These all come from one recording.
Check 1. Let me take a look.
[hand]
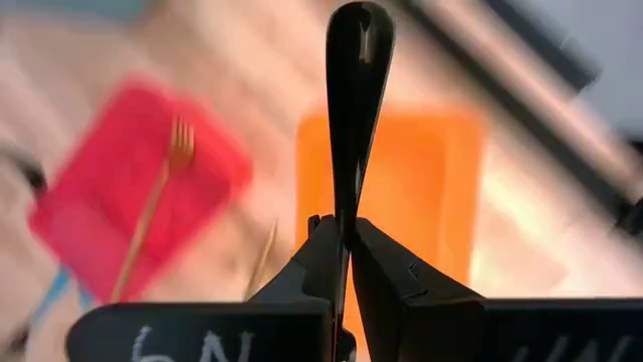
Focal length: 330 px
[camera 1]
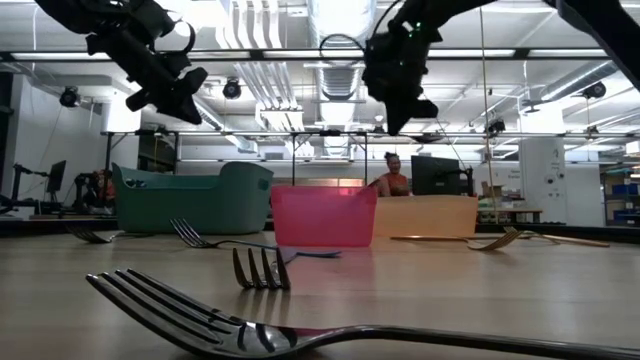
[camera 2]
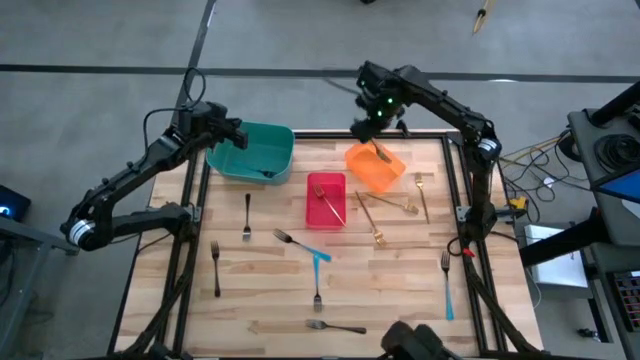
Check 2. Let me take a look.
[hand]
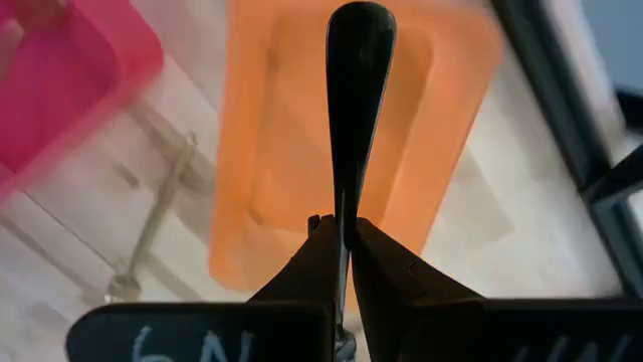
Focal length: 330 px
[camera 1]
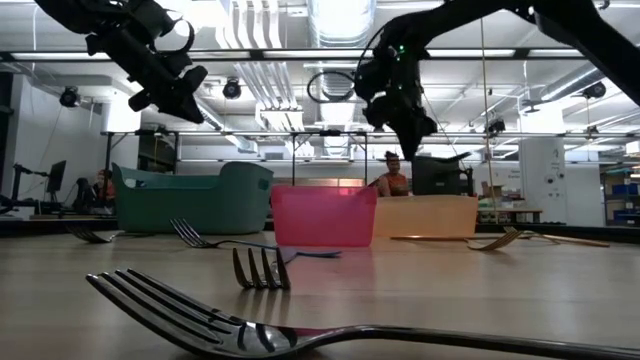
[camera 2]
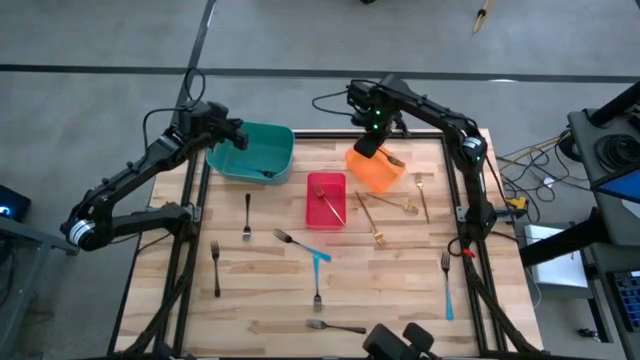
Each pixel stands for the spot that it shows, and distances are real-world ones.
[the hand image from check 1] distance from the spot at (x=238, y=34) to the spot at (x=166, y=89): 9.2 centimetres.
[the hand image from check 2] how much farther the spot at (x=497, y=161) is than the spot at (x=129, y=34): 5.7 centimetres.
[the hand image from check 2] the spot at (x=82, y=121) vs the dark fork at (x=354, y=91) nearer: The dark fork at (x=354, y=91).
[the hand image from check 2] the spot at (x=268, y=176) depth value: 25.3 centimetres.
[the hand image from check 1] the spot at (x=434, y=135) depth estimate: 28.2 centimetres.
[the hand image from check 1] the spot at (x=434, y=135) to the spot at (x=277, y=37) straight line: 16.5 centimetres.
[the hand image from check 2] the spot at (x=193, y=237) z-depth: 27.8 centimetres.
